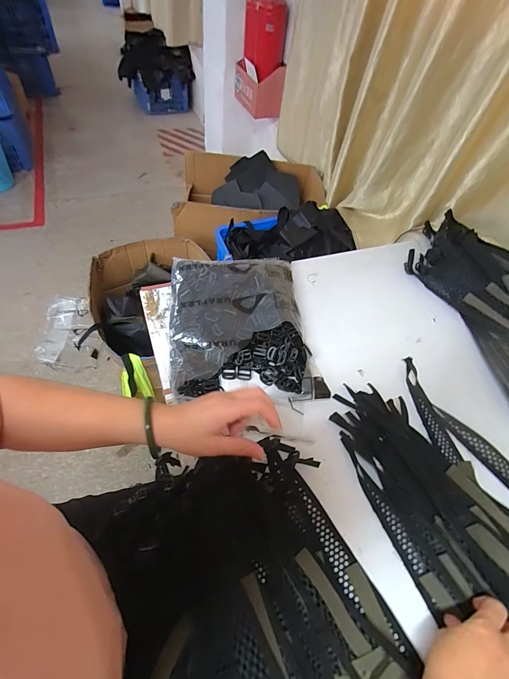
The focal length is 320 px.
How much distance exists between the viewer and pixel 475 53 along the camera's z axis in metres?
0.79

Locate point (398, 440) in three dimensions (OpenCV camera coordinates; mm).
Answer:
(236, 169, 520)

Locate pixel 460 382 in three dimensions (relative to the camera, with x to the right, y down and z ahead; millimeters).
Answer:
(402, 88, 627)

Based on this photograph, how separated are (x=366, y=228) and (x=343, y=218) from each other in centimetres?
9.6

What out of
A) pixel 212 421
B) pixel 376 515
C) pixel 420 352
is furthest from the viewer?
pixel 420 352

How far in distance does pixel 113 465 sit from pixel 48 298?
2.920 ft

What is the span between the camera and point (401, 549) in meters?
0.44

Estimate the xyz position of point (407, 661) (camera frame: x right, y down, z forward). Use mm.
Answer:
(181, 381, 359)

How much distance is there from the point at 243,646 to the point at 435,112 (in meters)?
1.18

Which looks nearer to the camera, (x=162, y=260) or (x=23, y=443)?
(x=23, y=443)

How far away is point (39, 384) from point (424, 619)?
0.56 metres

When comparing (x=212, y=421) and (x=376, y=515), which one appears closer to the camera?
(x=212, y=421)

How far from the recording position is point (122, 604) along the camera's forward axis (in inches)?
14.70

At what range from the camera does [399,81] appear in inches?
39.33

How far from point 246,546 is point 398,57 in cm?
127.8

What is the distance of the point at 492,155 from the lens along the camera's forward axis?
2.649 feet

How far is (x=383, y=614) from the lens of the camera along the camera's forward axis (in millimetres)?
391

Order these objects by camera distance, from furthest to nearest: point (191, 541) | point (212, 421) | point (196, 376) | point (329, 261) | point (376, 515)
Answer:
point (329, 261) → point (196, 376) → point (376, 515) → point (191, 541) → point (212, 421)

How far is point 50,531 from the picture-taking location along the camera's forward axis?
272 millimetres

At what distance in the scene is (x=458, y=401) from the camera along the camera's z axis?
60.2 cm

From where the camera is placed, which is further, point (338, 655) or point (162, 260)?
point (162, 260)

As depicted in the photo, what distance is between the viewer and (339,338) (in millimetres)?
680

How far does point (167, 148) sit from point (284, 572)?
2776 millimetres
